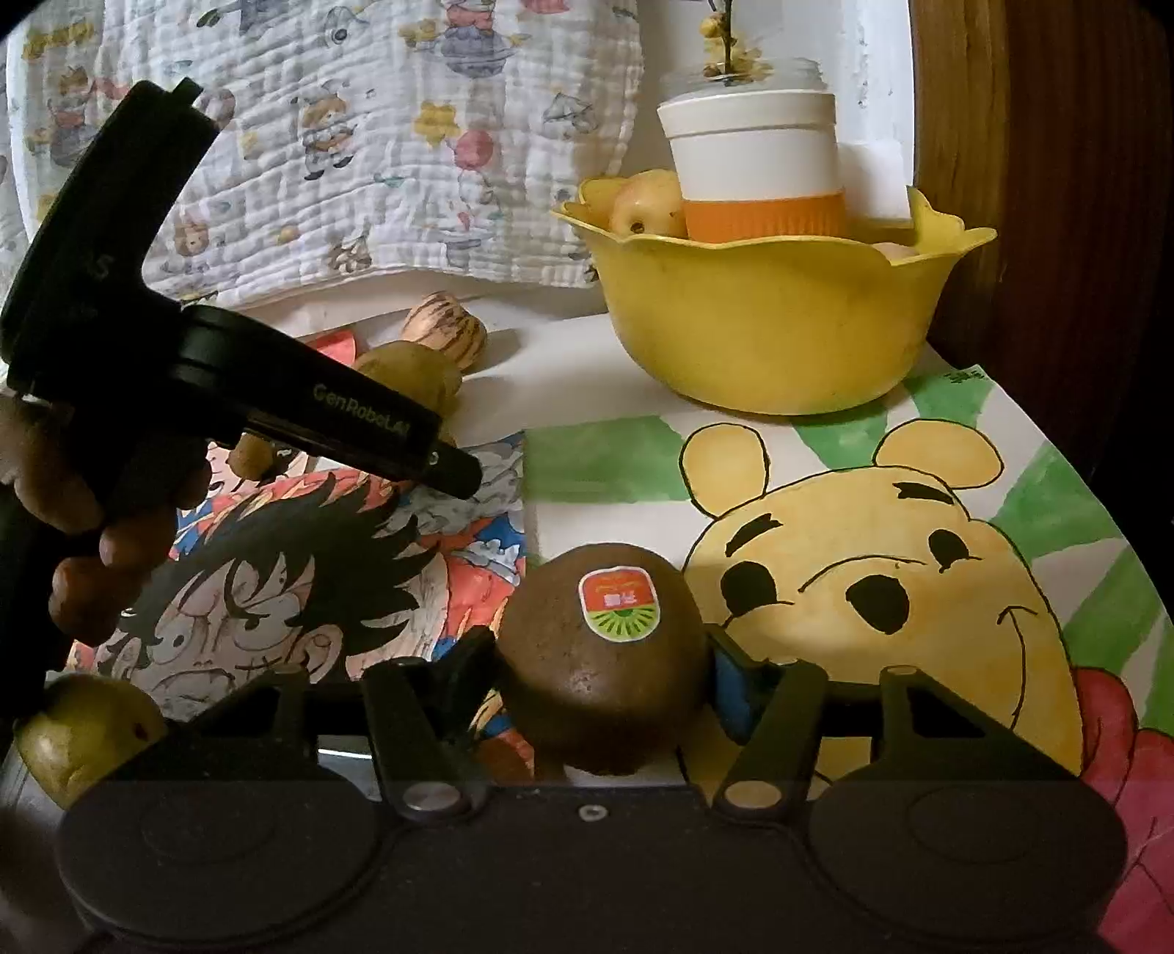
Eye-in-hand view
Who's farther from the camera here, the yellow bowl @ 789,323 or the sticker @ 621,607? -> It would be the yellow bowl.
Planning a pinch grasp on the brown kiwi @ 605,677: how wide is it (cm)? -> roughly 4.6 cm
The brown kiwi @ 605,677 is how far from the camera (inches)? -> Maybe 4.3 in.
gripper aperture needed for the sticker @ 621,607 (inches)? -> 0.7 in or so.
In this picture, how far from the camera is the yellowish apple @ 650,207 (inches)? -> I'd say 10.0 in.
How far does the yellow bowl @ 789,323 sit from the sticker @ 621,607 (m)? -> It's about 0.139 m.
